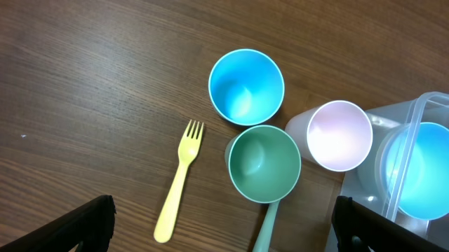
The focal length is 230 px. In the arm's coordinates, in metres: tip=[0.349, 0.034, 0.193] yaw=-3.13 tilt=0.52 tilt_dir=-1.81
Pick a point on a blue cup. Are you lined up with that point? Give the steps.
Blue cup: at (247, 87)
Spot straight below the gripper: (201, 158)
Offset right in the picture: about 0.059 m
Offset up in the picture: about 0.095 m
Picture right, in the arm's axes = (cos(yaw), sin(yaw)) = (cos(-3.13), sin(-3.13)) = (-1.000, -0.012)
Picture up, in the arm's axes = (-sin(yaw), cos(yaw)) = (0.012, -1.000)
Move = offset right * picture right + offset up * picture up = 0.059 * (-1.000, -0.012) + 0.095 * (0.012, -1.000) = (-0.058, -0.096) m
Target = tip + move = (0.349, 0.034) + (-0.058, -0.096) = (0.291, -0.062) m
Length of the move = sqrt((-0.058)^2 + (-0.096)^2) = 0.112 m
Lined up (within 0.02 m)? 0.112 >= 0.02, so no
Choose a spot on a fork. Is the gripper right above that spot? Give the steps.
Fork: at (191, 140)
Spot straight below the gripper: (201, 158)
Offset right in the picture: about -0.014 m
Offset up in the picture: about 0.024 m
Picture right, in the arm's axes = (cos(yaw), sin(yaw)) = (cos(-3.13), sin(-3.13)) = (-1.000, -0.012)
Picture up, in the arm's axes = (-sin(yaw), cos(yaw)) = (0.012, -1.000)
Move = offset right * picture right + offset up * picture up = -0.014 * (-1.000, -0.012) + 0.024 * (0.012, -1.000) = (0.014, -0.024) m
Target = tip + move = (0.349, 0.034) + (0.014, -0.024) = (0.363, 0.010) m
Length of the move = sqrt(0.014^2 + (-0.024)^2) = 0.028 m
Lined up (within 0.02 m)? 0.028 >= 0.02, so no
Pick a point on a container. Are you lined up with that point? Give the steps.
Container: at (398, 116)
Spot straight below the gripper: (201, 158)
Offset right in the picture: about 0.224 m
Offset up in the picture: about 0.055 m
Picture right, in the arm's axes = (cos(yaw), sin(yaw)) = (cos(-3.13), sin(-3.13)) = (-1.000, -0.012)
Picture up, in the arm's axes = (-sin(yaw), cos(yaw)) = (0.012, -1.000)
Move = offset right * picture right + offset up * picture up = 0.224 * (-1.000, -0.012) + 0.055 * (0.012, -1.000) = (-0.223, -0.058) m
Target = tip + move = (0.349, 0.034) + (-0.223, -0.058) = (0.126, -0.024) m
Length of the move = sqrt((-0.223)^2 + (-0.058)^2) = 0.230 m
Lined up (within 0.02 m)? 0.230 >= 0.02, so no
